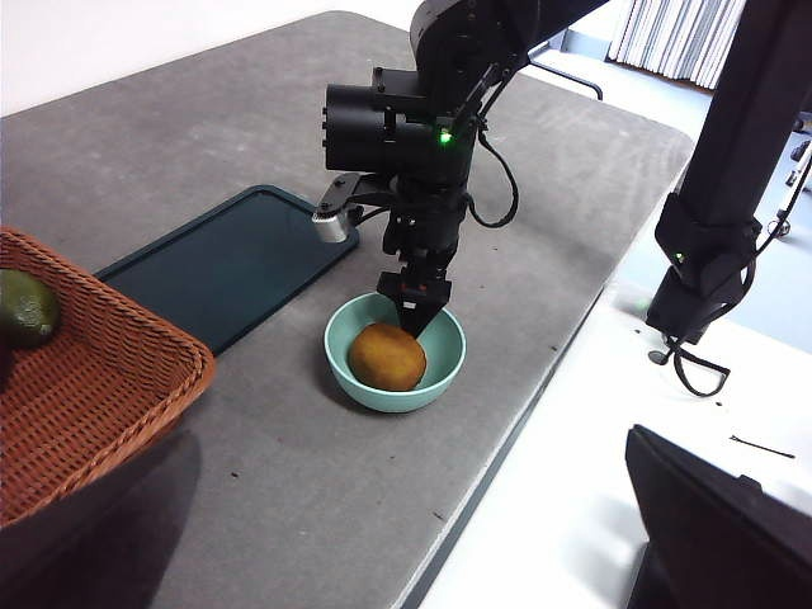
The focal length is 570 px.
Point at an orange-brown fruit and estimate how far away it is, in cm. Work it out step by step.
Position in the image: (388, 357)
Edge pixels: (352, 345), (425, 370)
Size in pixels = √((425 − 352)² + (370 − 345)²) = 77 px
Real size ≈ 6.7 cm
Depth = focal length × real size ÷ size in pixels = 570 × 6.7 ÷ 77 = 49.6 cm
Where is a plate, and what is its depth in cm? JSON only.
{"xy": [229, 260], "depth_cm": 61.1}
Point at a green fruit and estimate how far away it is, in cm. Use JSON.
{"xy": [26, 308], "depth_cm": 46.5}
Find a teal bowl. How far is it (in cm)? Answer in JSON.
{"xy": [338, 374], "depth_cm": 47.2}
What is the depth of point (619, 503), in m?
0.455
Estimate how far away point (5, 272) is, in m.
0.483
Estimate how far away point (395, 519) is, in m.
0.429
